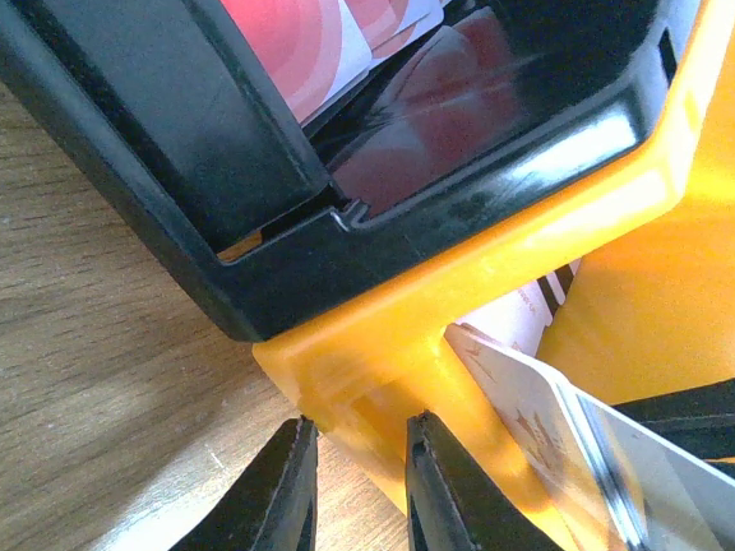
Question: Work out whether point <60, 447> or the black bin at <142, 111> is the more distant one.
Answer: point <60, 447>

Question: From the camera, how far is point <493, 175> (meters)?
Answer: 0.065 m

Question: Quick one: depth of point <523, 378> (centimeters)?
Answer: 7.8 cm

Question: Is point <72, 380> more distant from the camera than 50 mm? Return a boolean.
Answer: true

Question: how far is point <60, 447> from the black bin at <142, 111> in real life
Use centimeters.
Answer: 6.0 cm

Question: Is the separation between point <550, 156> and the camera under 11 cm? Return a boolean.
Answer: true

